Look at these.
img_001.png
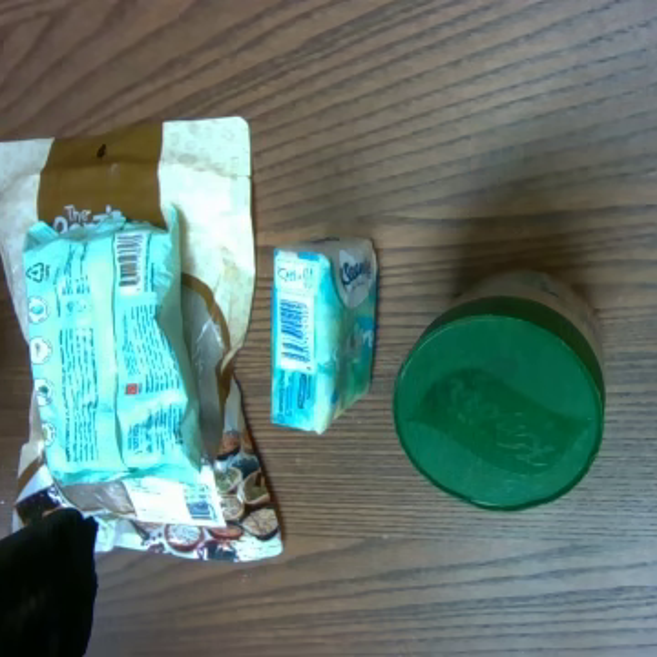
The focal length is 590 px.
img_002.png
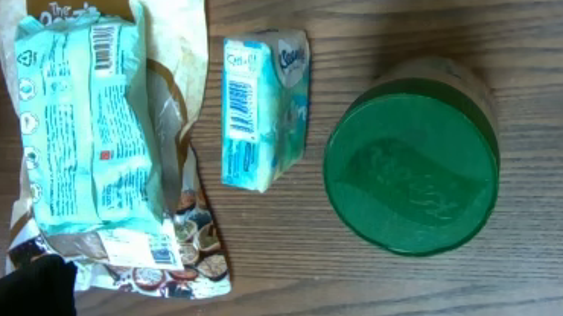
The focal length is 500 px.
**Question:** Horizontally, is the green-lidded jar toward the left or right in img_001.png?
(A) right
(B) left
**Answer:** A

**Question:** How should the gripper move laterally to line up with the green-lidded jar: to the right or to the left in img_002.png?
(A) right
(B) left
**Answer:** A

